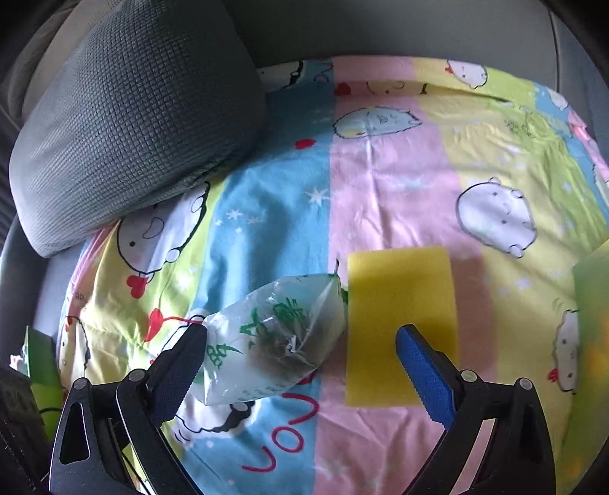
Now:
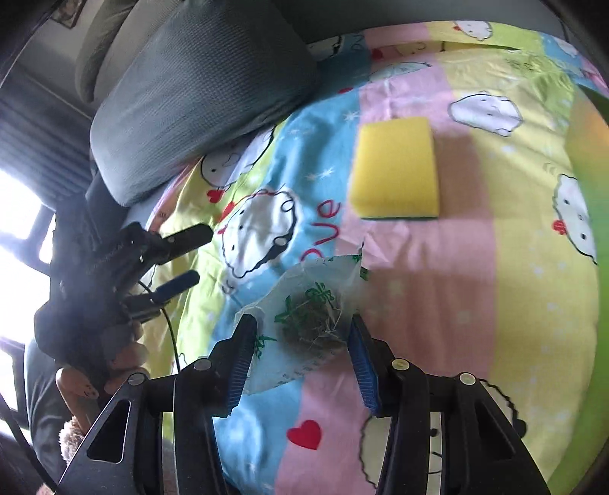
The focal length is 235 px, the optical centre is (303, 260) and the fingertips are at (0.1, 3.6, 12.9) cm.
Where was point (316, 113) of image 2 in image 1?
[266, 184]
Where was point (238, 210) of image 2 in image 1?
[171, 338]
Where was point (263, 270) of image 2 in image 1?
[225, 437]
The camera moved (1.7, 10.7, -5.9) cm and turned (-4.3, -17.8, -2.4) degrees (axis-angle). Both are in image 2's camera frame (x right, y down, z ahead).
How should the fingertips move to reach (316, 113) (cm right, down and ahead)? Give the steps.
Match in image 1: (266, 184)
Lens distortion: too large to triangulate
Depth ~ 26.7 cm
Right of the camera ~ 1.7 cm
Down from the camera ~ -19.5 cm
Offset = (right, down, depth) - fingertips = (1.7, -19.5, 26.7) - (0.1, 3.6, 12.9) = (1.6, -23.1, 13.8) cm
Would the fingertips close on that exact spot? no
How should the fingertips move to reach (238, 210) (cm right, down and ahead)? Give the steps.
Match in image 1: (171, 338)
Lens distortion: too large to triangulate
Depth ~ 25.8 cm
Right of the camera ~ -7.3 cm
Down from the camera ~ -5.7 cm
Offset = (right, down, depth) - fingertips = (-7.3, -5.7, 25.8) - (0.1, 3.6, 12.9) = (-7.4, -9.3, 12.9) cm
Would the fingertips close on that exact spot? no
